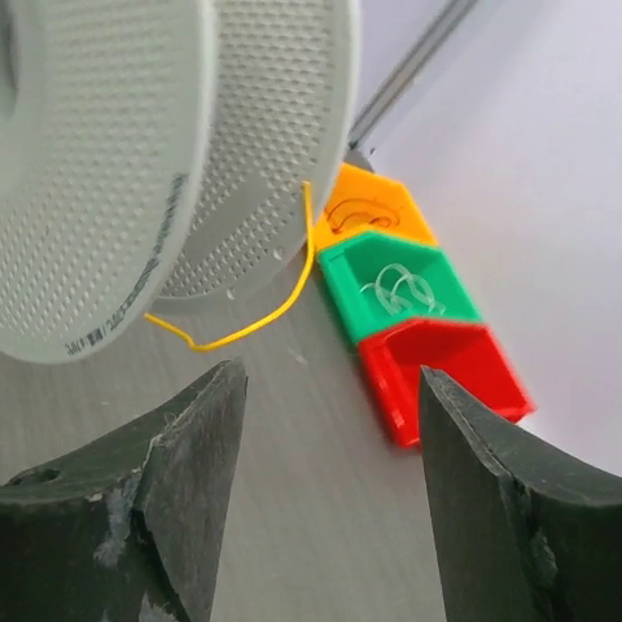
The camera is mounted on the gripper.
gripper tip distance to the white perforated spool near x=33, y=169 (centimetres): 11
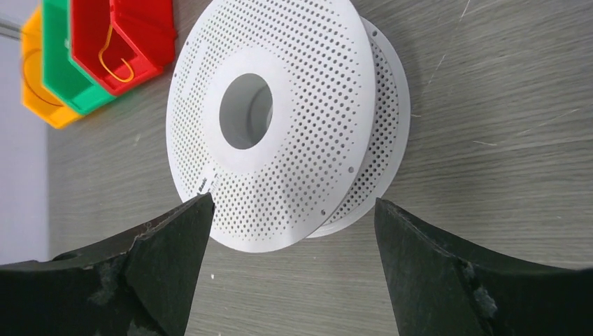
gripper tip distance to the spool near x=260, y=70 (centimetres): 11
